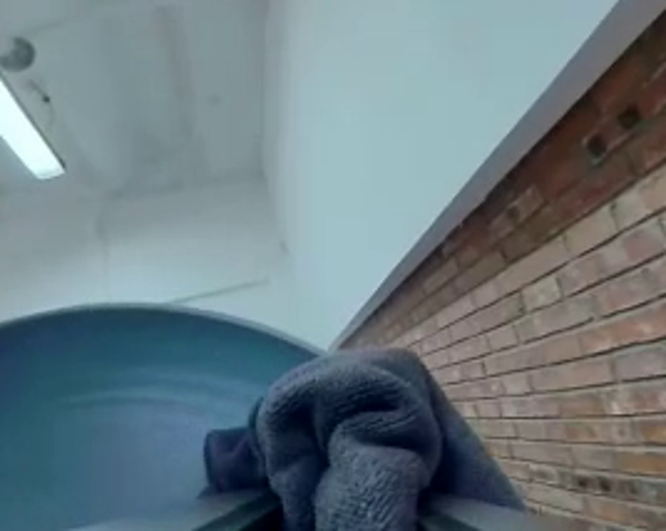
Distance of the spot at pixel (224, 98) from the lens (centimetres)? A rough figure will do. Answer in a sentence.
The estimated depth of the spot at pixel (224, 98) from the camera is 269 cm.
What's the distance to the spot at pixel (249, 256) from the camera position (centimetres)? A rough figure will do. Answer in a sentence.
In camera coordinates, the spot at pixel (249, 256) has a depth of 324 cm.
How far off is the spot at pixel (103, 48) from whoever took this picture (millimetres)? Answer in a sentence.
The spot at pixel (103, 48) appears at a camera distance of 1969 mm.
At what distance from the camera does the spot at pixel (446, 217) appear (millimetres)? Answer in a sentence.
The depth of the spot at pixel (446, 217) is 849 mm.
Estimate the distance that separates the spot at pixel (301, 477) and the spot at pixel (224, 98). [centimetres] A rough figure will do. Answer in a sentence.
The 3D distance between the spot at pixel (301, 477) and the spot at pixel (224, 98) comes to 303 cm.
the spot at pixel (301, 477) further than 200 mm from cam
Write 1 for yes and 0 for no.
0
